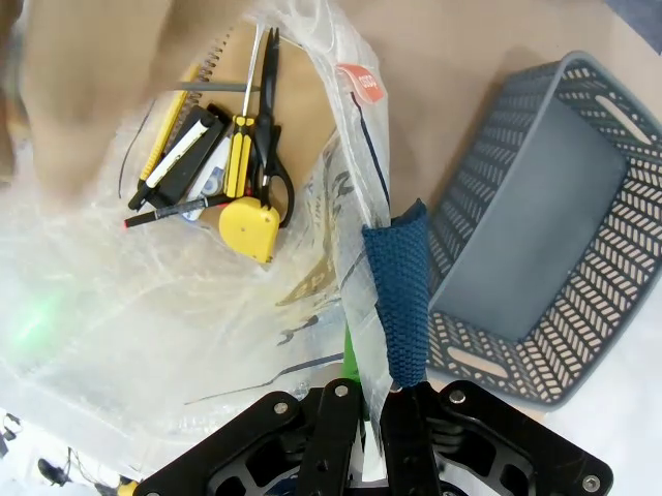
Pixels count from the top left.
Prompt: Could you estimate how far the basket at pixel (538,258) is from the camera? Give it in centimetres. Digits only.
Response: 32.9

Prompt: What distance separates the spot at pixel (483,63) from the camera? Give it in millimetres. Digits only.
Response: 261

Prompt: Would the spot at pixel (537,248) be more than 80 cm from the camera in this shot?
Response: No

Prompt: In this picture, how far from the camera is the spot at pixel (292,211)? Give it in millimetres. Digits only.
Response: 274

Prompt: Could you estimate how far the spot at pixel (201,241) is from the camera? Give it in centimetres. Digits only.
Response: 30.6

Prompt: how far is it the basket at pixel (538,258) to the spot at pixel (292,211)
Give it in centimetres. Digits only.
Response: 24.0

